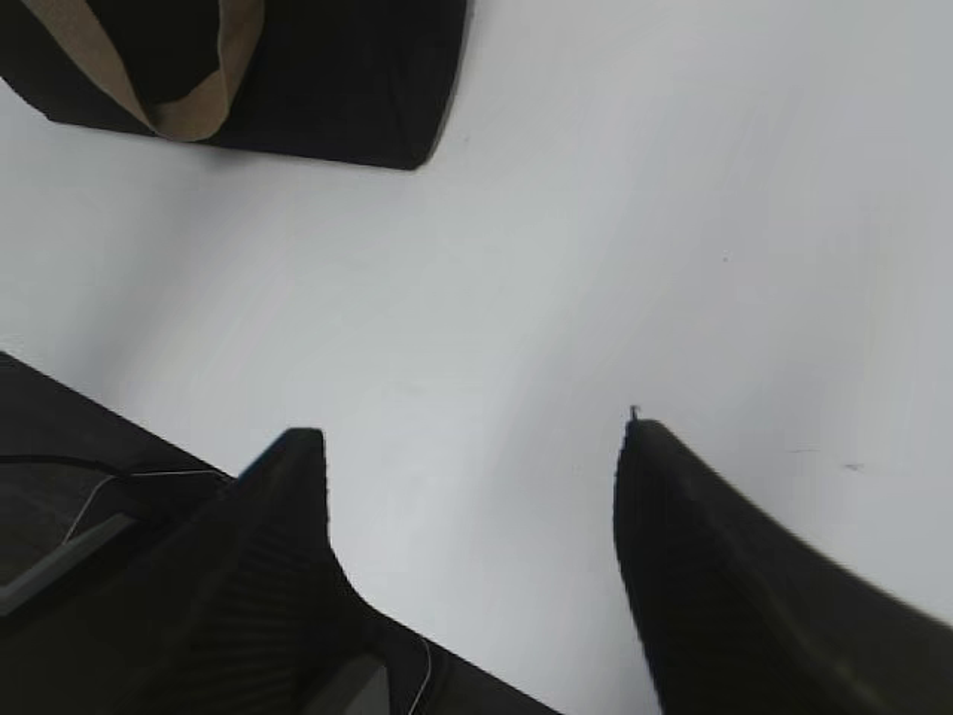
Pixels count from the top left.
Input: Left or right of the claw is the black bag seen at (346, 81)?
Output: Left
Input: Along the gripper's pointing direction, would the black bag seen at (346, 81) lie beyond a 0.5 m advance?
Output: No
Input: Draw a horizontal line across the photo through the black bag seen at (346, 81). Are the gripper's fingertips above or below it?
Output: Below
